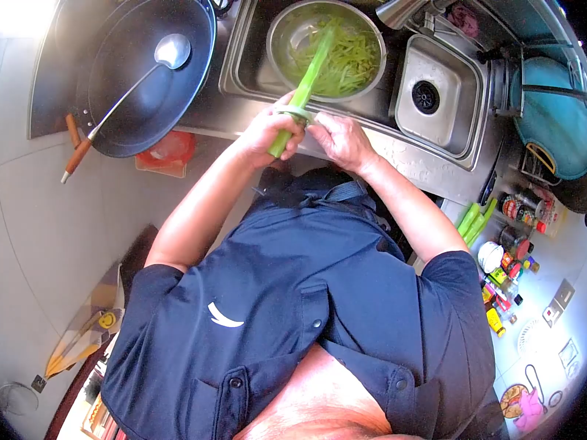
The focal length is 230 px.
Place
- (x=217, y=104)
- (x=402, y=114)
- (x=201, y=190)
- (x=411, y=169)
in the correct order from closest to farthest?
(x=201, y=190)
(x=217, y=104)
(x=411, y=169)
(x=402, y=114)

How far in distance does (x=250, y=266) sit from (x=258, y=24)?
2.431 feet

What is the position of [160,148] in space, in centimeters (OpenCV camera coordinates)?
(-39.9, -21.3, 57.2)

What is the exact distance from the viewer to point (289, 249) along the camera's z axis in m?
0.274

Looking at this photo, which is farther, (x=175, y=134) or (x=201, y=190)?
(x=175, y=134)

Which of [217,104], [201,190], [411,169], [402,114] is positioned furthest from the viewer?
[402,114]

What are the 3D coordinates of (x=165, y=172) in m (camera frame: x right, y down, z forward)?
(-0.436, -0.159, 0.667)

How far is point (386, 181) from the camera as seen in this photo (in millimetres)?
356

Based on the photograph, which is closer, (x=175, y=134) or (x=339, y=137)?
(x=339, y=137)

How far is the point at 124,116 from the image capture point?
351 mm

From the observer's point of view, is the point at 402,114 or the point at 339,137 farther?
the point at 402,114

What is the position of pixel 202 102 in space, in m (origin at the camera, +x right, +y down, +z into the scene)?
(-0.212, -0.275, 0.447)

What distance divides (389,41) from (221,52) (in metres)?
0.480

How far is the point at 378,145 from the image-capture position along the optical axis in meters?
0.491

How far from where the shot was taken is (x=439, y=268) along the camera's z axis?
0.895ft

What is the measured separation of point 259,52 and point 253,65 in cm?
4.9

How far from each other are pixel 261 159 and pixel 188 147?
1.238 feet

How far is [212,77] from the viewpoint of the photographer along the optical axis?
43.0 centimetres

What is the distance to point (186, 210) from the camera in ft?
1.047

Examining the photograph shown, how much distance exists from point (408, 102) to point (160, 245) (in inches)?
29.39

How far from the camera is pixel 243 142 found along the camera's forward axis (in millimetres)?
323

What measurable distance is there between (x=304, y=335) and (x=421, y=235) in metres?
0.265

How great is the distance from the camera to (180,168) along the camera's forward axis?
0.672m
